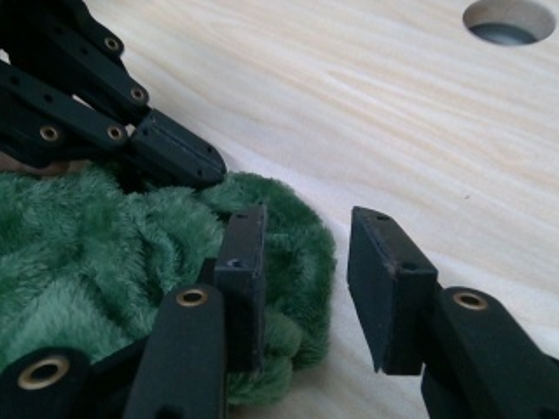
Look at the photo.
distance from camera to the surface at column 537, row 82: 20.0 cm
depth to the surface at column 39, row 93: 12.8 cm
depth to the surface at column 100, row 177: 14.1 cm
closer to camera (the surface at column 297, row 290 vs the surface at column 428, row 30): the surface at column 297, row 290
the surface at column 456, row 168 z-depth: 17.8 cm
